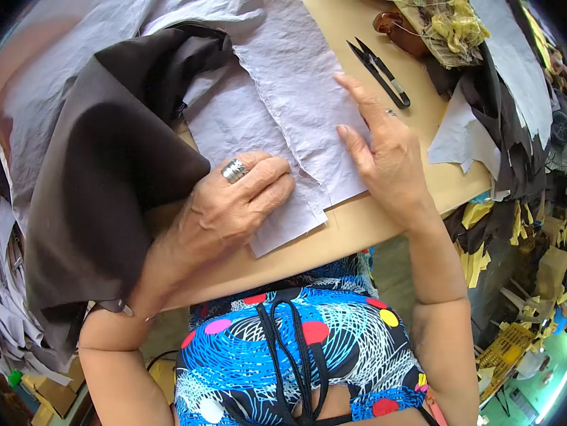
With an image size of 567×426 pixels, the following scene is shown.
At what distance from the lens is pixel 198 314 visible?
280mm

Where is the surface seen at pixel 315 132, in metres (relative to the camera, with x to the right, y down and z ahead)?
(0.030, -0.076, 0.195)

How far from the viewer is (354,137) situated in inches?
6.86

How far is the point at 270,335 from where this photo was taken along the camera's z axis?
162 mm

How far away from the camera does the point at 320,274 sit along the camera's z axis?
266 millimetres

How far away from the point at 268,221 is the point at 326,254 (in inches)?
2.74

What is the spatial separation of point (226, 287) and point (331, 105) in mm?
217

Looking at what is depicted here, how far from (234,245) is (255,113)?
11.8 cm

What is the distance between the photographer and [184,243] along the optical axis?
0.525 feet

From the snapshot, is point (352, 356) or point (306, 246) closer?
point (352, 356)

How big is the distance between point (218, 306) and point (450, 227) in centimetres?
82.7

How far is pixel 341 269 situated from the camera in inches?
11.02

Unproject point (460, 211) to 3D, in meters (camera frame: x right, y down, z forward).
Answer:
(0.642, -0.013, 0.594)

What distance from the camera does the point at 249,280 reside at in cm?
22.1

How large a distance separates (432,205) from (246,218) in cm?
17.3

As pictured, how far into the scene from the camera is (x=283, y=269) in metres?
0.221

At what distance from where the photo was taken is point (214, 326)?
7.22 inches

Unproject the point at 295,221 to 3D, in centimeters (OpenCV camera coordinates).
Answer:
(1.1, 0.8, 20.6)

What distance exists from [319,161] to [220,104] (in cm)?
11.0
